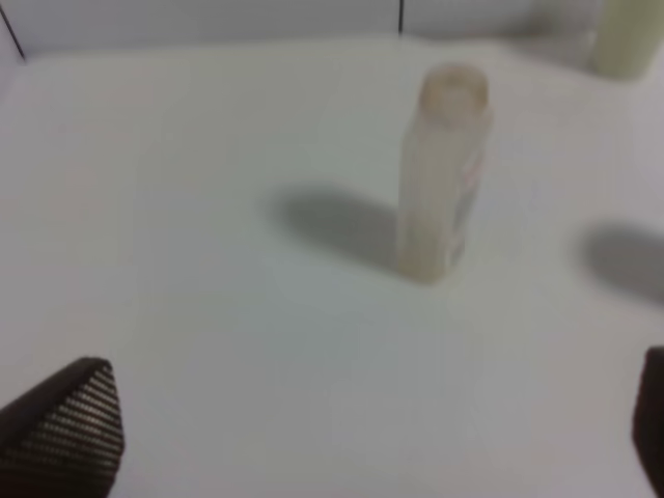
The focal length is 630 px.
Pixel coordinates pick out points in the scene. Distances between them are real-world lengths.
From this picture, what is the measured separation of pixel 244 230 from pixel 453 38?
1.135 feet

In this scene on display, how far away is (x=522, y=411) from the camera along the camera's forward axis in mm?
347

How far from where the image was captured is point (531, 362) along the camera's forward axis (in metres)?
0.370

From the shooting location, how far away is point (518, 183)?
0.482m

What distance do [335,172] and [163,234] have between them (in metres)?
0.141

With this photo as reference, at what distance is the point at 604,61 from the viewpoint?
0.597 metres

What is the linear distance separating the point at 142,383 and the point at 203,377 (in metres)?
0.035

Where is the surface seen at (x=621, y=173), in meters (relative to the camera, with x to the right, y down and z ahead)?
(0.222, -0.055, 0.485)

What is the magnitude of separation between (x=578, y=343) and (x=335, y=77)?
0.354 meters

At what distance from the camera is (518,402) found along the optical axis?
1.153 feet

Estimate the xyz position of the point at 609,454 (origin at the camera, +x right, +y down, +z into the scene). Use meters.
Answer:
(0.143, 0.108, 0.328)

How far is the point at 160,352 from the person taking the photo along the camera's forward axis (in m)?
0.382

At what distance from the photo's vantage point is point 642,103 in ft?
1.809

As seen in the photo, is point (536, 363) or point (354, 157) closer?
point (536, 363)

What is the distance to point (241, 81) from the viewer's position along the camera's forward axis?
24.15 inches

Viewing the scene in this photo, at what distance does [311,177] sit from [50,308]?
0.208 metres

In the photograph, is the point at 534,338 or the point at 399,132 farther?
the point at 399,132

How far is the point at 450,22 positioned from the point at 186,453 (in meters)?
0.500

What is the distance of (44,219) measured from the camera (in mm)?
471

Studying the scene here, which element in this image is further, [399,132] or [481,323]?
[399,132]

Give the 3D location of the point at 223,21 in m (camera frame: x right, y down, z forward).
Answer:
(-0.108, -0.226, 0.640)
